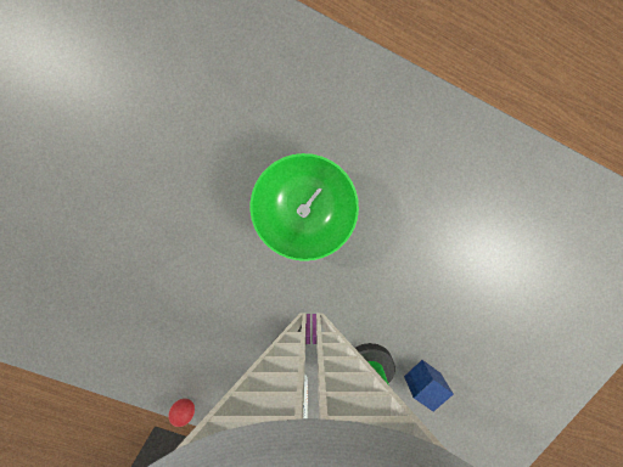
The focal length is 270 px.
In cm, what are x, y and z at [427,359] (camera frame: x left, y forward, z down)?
(-21.5, 49.3, 23.3)

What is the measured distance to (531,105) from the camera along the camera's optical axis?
1023 mm

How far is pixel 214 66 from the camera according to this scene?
36.5 cm

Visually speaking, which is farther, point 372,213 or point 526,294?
point 526,294

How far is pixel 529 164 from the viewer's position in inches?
15.81

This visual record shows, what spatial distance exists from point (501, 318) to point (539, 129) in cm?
97.7

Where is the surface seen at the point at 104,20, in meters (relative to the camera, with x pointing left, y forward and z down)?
(0.273, 0.351, -0.281)

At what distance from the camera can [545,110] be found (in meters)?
1.028

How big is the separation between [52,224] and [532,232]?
2.516 feet

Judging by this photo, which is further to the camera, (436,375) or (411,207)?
(436,375)

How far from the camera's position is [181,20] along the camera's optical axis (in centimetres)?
35.1

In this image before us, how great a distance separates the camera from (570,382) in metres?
0.509

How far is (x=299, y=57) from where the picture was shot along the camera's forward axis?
0.363 meters

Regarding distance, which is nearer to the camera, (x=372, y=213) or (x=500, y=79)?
(x=372, y=213)

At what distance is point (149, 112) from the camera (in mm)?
380

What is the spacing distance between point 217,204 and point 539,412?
2.392 feet

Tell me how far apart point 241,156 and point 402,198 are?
253 mm

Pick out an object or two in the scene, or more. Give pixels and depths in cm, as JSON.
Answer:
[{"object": "ball", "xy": [181, 412], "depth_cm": 47.8}, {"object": "block", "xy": [427, 386], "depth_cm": 44.9}, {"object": "bowl", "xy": [296, 191], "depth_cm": 40.7}]
